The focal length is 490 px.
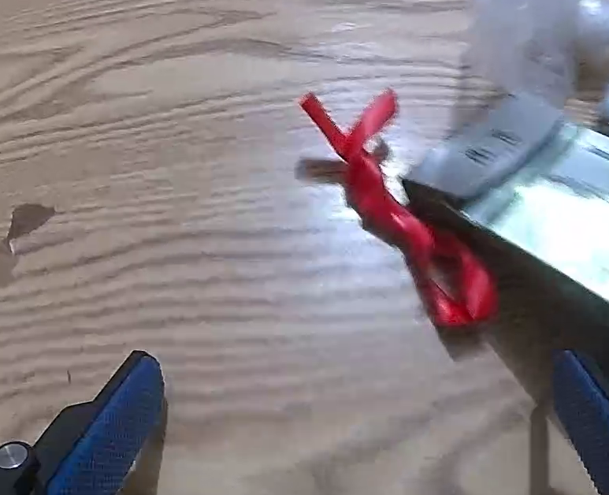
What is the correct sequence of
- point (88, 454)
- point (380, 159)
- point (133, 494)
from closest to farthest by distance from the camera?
point (88, 454) < point (133, 494) < point (380, 159)

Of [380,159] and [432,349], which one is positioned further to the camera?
[380,159]

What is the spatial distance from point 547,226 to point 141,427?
11.2 cm

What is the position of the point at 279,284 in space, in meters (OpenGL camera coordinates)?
(-0.007, -0.010, -0.138)

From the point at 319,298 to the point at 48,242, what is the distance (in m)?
0.093

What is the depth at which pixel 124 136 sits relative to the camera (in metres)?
0.165

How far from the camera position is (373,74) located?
0.568ft

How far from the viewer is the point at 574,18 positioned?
15.0 cm

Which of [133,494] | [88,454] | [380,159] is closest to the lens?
[88,454]

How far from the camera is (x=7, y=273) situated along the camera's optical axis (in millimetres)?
143

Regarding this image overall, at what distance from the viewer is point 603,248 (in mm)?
104

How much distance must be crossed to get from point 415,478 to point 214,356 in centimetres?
6.2

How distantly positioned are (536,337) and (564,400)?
1.17 inches

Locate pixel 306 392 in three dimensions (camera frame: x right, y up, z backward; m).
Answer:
(0.000, -0.038, -0.124)

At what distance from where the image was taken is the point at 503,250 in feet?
0.387

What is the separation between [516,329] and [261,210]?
0.276 feet

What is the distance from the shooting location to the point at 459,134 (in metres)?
0.142

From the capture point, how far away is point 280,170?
15.5 centimetres

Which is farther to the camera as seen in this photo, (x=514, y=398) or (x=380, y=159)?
(x=380, y=159)

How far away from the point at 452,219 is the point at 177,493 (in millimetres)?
105

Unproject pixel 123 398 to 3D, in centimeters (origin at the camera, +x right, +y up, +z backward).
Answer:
(-4.1, -3.4, -10.0)

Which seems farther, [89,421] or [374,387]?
[374,387]

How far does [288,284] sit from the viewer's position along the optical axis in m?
0.138
